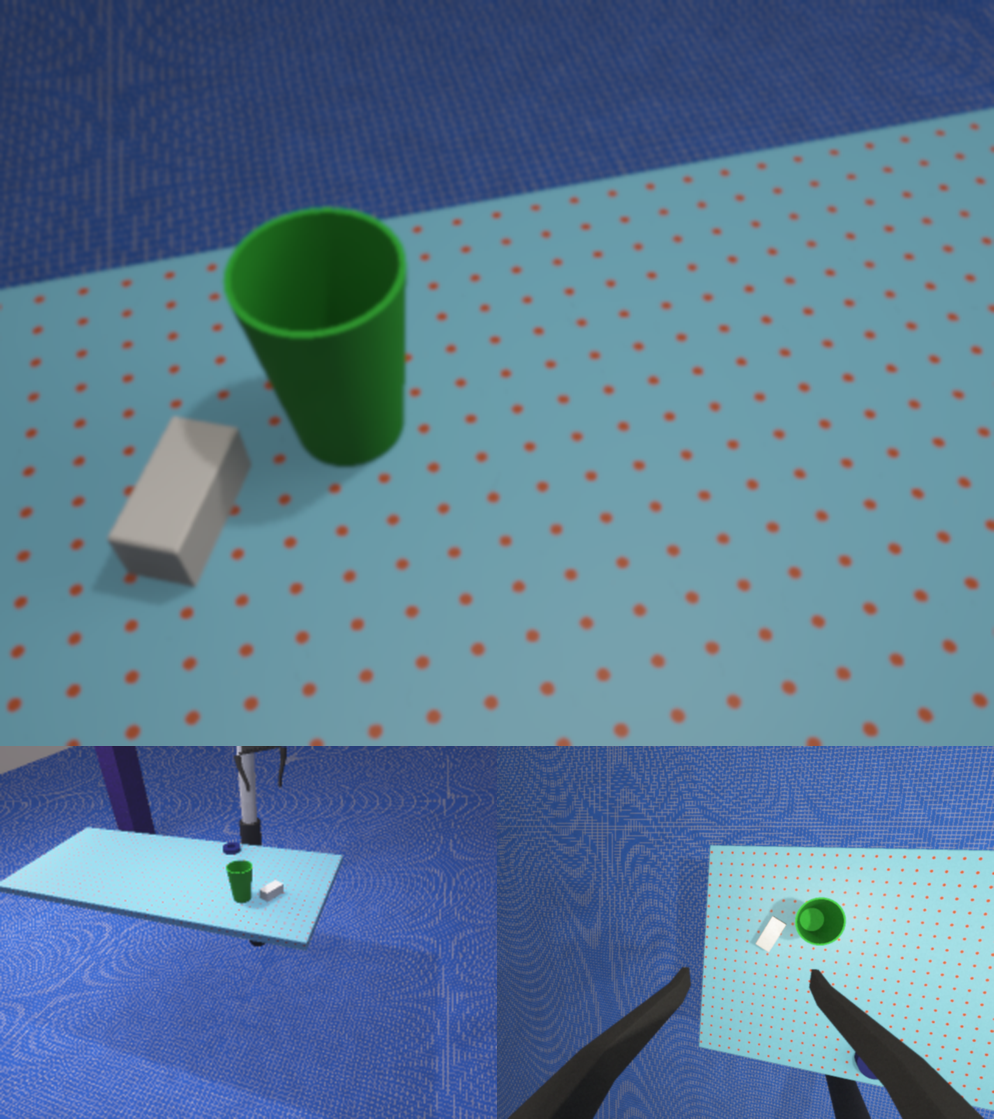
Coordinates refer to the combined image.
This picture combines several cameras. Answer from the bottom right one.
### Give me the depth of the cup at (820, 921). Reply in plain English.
The distance between the camera and the cup at (820, 921) comes out to 17.0 inches.

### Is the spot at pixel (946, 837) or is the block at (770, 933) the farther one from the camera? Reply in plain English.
Comparing the block at (770, 933) and the spot at pixel (946, 837), the more distant object is the spot at pixel (946, 837).

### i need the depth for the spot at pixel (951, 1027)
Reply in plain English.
The distance from the camera to the spot at pixel (951, 1027) is 16.0 inches.

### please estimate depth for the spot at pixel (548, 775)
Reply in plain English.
The estimated depth of the spot at pixel (548, 775) from the camera is 50.1 inches.

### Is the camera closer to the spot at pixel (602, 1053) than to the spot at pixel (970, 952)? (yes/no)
yes

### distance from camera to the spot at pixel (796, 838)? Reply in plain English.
The camera sees the spot at pixel (796, 838) at a depth of 40.3 inches.

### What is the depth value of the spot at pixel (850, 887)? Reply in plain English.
The z-distance from the camera to the spot at pixel (850, 887) is 16.5 inches.

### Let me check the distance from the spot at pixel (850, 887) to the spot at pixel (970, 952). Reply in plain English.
From the spot at pixel (850, 887) to the spot at pixel (970, 952) it is 10.0 inches.

